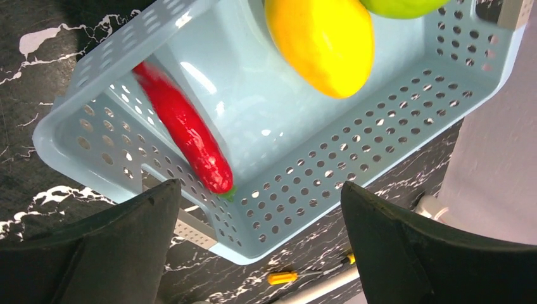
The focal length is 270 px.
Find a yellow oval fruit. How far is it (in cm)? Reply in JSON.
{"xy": [320, 41], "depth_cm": 18.4}
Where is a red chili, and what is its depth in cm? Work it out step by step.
Location: (184, 126)
Endpoints: (171, 136), (200, 117)
Span in the image = √((200 - 171)² + (136 - 117)²) = 35 px
Real span ≈ 2.6 cm
Depth = focal length × real span / span in the image = 270 × 2.6 / 35 = 20.1 cm
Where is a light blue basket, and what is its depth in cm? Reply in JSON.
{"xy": [354, 126], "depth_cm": 29.0}
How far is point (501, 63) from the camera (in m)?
0.226
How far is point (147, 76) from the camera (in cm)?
17.3
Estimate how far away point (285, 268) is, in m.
0.506
